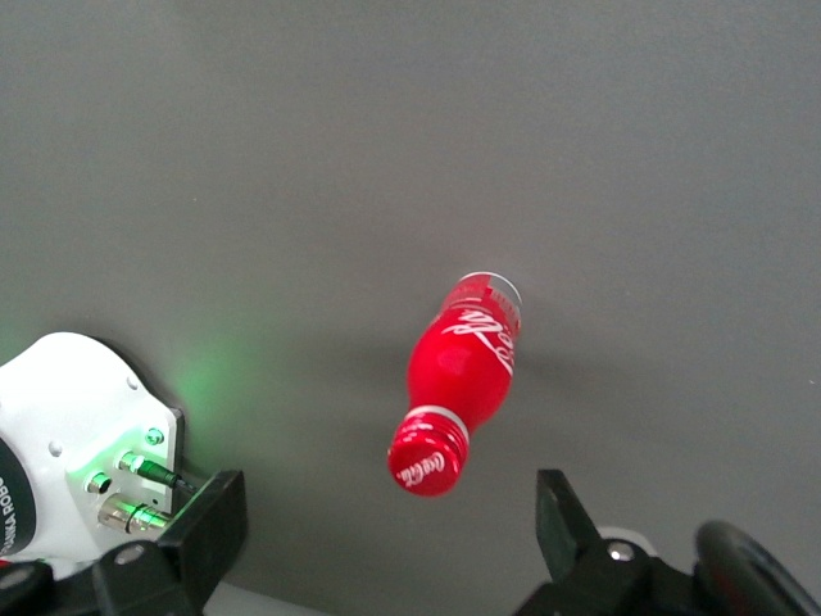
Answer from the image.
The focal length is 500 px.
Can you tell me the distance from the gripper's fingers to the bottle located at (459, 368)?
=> Approximately 7.0 cm
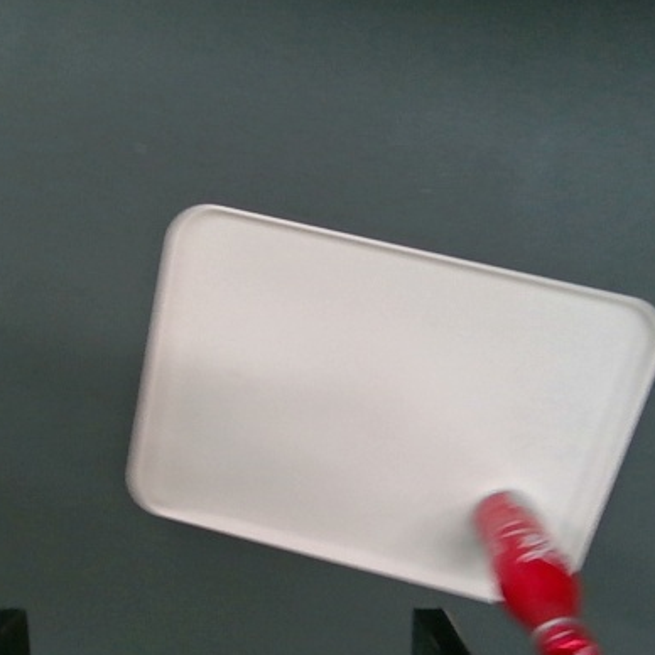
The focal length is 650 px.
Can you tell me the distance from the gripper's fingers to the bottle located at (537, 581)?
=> Approximately 31.3 cm
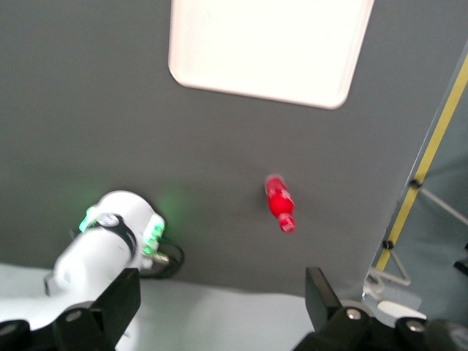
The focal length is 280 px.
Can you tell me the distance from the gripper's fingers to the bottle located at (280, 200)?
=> Approximately 43.2 cm
